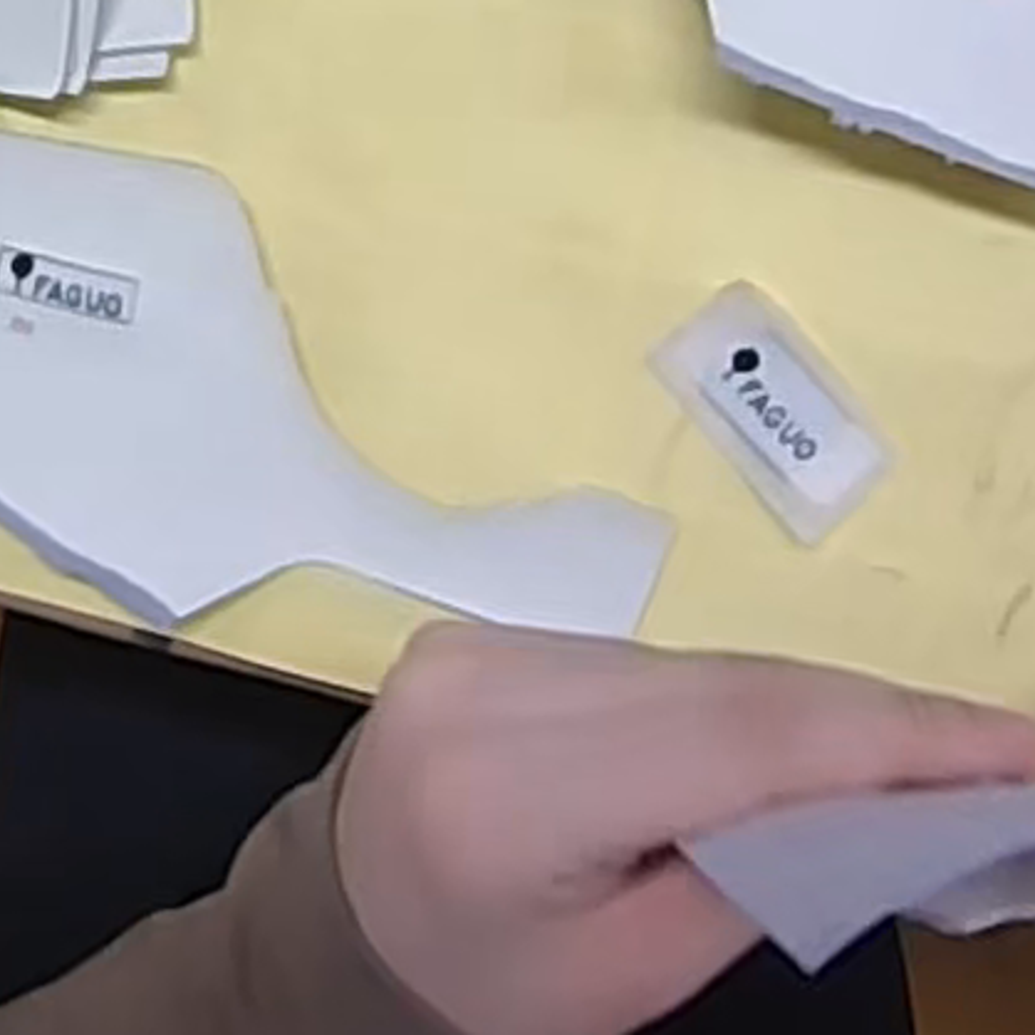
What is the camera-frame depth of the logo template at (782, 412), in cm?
37.9
